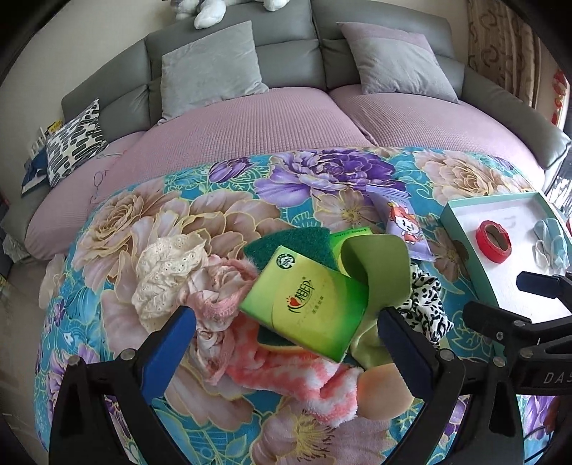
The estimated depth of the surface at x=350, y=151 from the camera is 0.321 m.
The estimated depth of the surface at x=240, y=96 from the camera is 0.584 m.
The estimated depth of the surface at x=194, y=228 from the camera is 0.258 m.
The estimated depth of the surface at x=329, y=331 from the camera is 0.105 m.
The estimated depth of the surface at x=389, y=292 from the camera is 0.100 m.
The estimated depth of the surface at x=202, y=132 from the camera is 0.450 m.
